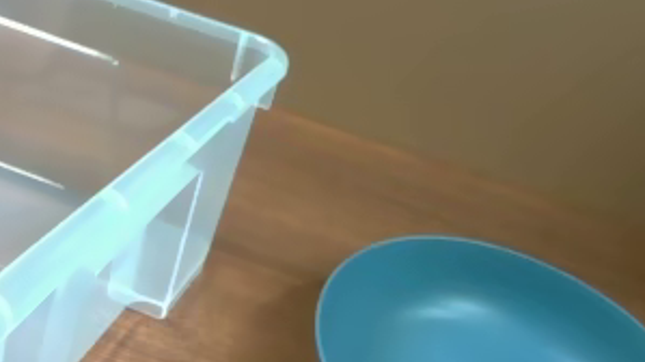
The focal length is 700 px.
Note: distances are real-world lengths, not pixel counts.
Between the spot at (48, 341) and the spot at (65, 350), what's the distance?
Somewhere around 2.0 cm.
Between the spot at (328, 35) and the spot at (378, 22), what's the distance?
Somewhere around 4.4 cm.
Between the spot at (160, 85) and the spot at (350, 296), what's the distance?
Somewhere around 15.8 cm.
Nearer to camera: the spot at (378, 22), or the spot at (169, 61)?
The spot at (169, 61) is nearer.
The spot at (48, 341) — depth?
Maybe 22.6 cm.
